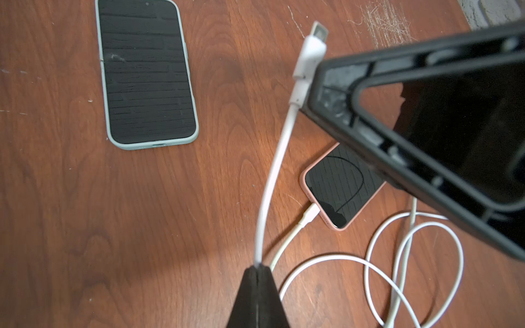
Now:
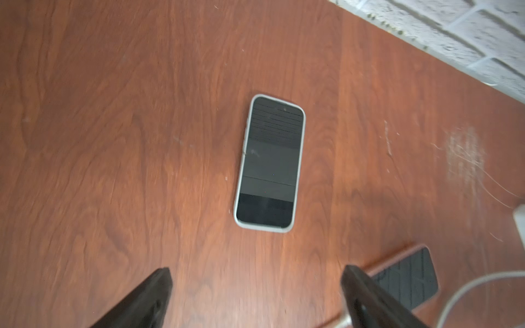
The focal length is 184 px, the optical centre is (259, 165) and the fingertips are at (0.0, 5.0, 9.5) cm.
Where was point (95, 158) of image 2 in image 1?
out of view
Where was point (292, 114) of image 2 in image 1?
[160, 7]
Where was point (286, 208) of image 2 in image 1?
[183, 113]
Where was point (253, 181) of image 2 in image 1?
[127, 92]
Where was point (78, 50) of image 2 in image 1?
out of view
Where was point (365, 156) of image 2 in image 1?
[275, 45]
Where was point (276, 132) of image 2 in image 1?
[142, 31]
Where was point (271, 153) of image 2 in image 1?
[142, 54]
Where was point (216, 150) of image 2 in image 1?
[65, 71]
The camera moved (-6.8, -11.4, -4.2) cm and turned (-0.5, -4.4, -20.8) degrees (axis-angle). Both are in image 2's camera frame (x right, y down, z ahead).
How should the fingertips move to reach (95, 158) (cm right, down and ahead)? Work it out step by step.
Same point in image 1: out of view, so can't triangulate
Depth by eye ≈ 17.7 cm
Right of the camera = (x − centre x) × depth ÷ focal length = (95 − 259) × 17.7 ÷ 184 = -15.8 cm
Down from the camera = (y − centre y) × depth ÷ focal length = (158 − 165) × 17.7 ÷ 184 = -0.7 cm
From the fingertips = (right, down, depth) − fingertips = (-15.8, -0.7, 17.7) − (0.0, 5.0, 9.5) = (-15.8, -5.7, 8.2) cm
Would closing now pinch that exact spot? no
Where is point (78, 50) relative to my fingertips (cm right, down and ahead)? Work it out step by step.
Same point in image 1: out of view, so can't triangulate
Depth by eye ≈ 18.2 cm
Right of the camera ≈ -18.0 cm
Down from the camera ≈ -10.8 cm
From the fingertips = (right, down, depth) − fingertips = (-18.0, -10.8, 18.2) − (0.0, 5.0, 9.5) = (-18.0, -15.8, 8.7) cm
Would closing now pinch that exact spot? no
